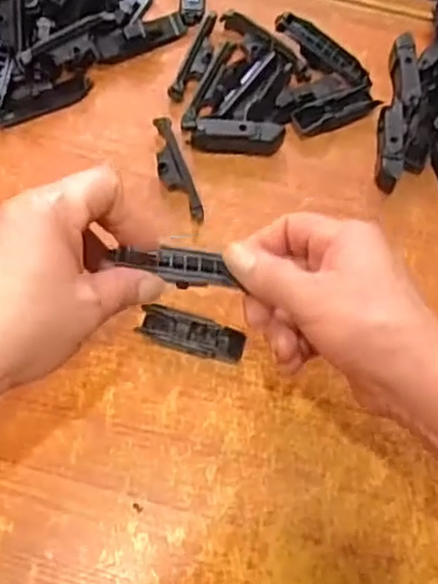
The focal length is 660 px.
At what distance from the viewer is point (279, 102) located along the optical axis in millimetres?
483

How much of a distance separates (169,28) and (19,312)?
31.6cm

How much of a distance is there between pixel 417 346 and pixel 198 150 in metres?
0.238

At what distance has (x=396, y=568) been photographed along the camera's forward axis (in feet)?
1.220

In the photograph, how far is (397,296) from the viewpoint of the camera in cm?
31.4

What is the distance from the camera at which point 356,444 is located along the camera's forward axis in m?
0.400

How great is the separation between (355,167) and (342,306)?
0.648ft

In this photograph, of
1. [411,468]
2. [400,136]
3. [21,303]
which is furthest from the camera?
[400,136]

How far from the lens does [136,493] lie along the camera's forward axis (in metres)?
0.378

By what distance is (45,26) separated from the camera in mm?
480

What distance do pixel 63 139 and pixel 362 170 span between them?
0.697ft

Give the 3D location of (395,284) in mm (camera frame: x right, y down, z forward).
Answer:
(82, -3, 319)

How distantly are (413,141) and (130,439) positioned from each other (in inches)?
11.22

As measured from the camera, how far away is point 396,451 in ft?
1.313

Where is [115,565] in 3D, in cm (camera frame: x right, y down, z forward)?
(-5.8, 15.4, 35.9)

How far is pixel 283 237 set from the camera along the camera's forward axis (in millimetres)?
369

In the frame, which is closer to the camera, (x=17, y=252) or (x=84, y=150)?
(x=17, y=252)

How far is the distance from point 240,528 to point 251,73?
313 millimetres

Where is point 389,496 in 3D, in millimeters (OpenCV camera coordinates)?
(100, 121, 388)

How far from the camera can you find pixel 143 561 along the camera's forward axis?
0.361 m

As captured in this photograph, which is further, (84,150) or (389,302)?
(84,150)

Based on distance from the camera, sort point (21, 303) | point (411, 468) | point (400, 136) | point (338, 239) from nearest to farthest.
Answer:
1. point (21, 303)
2. point (338, 239)
3. point (411, 468)
4. point (400, 136)

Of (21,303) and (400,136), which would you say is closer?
(21,303)
